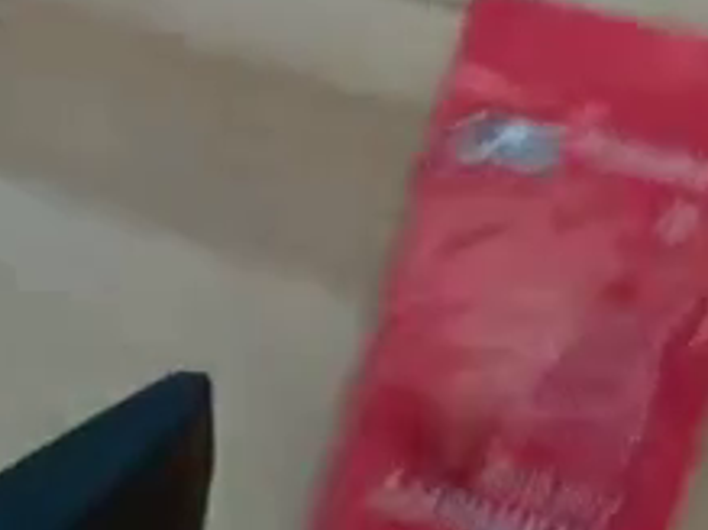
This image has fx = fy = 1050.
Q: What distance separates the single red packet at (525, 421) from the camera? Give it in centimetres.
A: 14.1 cm
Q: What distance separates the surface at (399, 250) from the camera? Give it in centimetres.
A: 14.6 cm
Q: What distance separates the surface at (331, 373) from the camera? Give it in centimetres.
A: 14.7 cm
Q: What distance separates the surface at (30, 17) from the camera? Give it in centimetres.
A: 16.1 cm
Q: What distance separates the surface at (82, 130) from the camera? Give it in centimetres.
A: 15.8 cm
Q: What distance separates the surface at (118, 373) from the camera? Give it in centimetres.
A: 15.3 cm
